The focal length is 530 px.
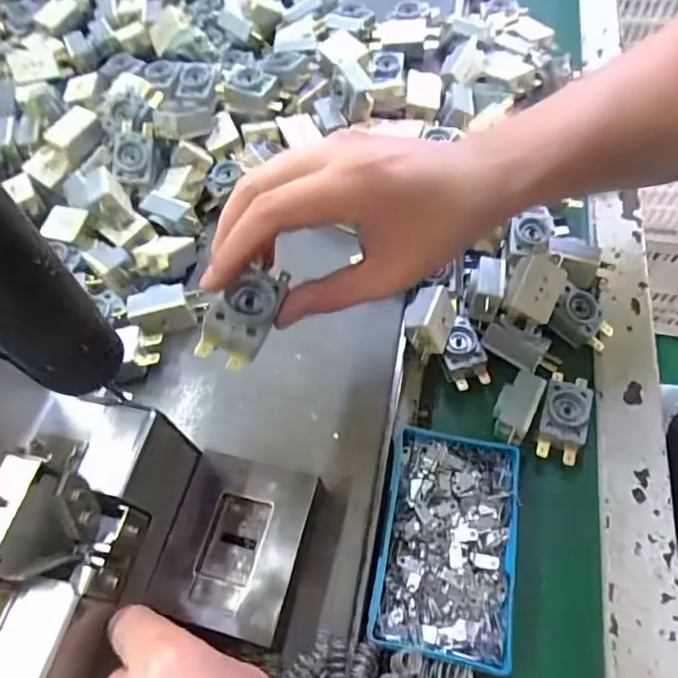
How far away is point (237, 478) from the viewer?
28.0cm

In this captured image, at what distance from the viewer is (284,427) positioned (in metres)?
0.317

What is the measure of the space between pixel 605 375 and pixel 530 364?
5.4 cm

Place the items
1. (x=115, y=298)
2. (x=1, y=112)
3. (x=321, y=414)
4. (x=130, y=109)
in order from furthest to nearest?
(x=1, y=112), (x=130, y=109), (x=115, y=298), (x=321, y=414)

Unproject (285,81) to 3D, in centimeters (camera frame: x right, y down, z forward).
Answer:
(-4.3, -20.4, 42.3)

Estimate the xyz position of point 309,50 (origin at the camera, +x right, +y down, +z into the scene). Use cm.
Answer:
(-2.5, -24.4, 45.0)

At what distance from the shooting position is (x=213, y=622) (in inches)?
9.72

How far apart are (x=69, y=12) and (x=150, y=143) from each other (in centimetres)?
24.0

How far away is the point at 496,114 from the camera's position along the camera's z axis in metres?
0.403

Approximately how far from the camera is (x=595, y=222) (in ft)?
1.334

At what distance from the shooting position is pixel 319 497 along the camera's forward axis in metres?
0.294

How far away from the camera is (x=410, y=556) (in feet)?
0.955

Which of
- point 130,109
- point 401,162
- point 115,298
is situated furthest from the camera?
point 130,109

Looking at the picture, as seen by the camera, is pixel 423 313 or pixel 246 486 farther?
pixel 423 313

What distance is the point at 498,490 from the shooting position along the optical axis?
29.9 cm

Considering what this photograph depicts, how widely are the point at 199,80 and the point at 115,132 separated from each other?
0.258 ft

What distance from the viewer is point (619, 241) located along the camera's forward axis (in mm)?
401

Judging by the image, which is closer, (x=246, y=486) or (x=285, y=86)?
(x=246, y=486)

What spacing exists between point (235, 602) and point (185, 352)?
0.535ft

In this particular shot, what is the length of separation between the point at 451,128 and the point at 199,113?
19.3cm

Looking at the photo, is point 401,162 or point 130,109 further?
point 130,109

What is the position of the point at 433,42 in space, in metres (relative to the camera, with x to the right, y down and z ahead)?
(0.083, -0.259, 0.465)

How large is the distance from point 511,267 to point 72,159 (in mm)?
341
